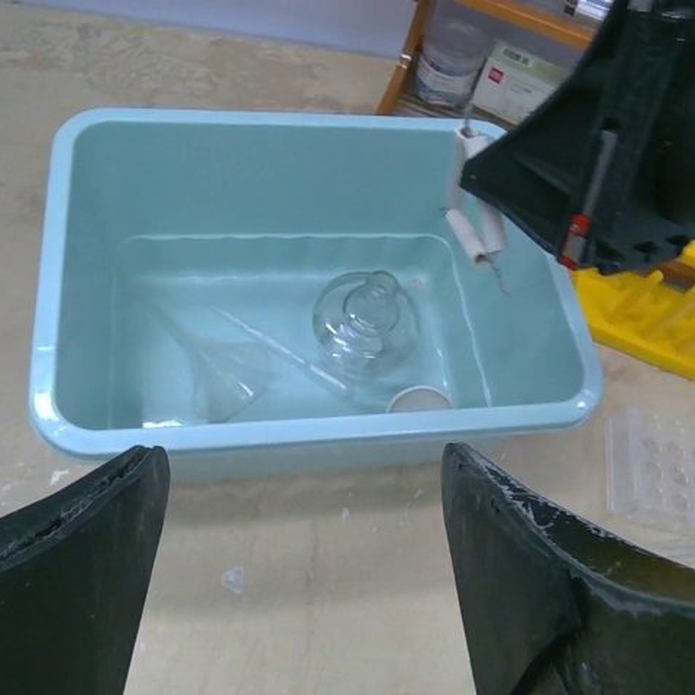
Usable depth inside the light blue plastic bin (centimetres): 14.2
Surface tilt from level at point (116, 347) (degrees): 80
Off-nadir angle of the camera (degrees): 30
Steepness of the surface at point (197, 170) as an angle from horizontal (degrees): 88
